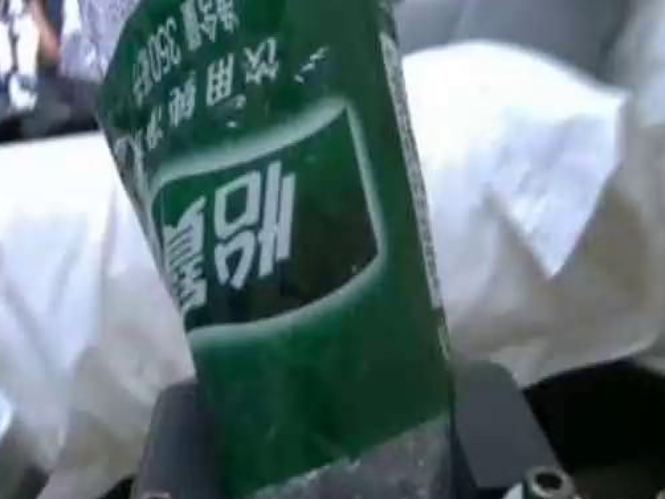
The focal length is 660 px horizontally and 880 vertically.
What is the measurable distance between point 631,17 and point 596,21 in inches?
2.67

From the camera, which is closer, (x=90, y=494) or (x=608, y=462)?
(x=90, y=494)

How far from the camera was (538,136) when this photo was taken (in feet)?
2.26

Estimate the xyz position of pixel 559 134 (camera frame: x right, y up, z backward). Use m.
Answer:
(0.222, 0.084, -0.669)

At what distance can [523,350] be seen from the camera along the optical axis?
0.74 meters

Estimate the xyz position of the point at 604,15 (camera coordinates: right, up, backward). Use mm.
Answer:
(380, 246, -965)

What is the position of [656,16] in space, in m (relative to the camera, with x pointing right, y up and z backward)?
(0.448, 0.242, -0.960)

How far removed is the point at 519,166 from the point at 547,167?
34mm

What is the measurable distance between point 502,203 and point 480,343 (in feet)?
0.38

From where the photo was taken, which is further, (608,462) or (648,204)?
(608,462)

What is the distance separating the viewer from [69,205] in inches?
25.78

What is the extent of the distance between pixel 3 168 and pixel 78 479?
0.862 ft

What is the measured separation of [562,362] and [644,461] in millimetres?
245

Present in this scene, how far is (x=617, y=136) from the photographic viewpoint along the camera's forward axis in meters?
0.62

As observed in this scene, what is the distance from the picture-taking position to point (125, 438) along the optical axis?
0.67 m

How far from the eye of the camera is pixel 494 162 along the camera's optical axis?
0.72m

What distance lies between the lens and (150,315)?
0.65 metres

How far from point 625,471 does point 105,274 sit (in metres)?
0.70

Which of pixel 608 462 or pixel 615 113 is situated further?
pixel 608 462

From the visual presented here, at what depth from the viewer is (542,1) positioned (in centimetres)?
95.7

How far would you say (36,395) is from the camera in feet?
2.05
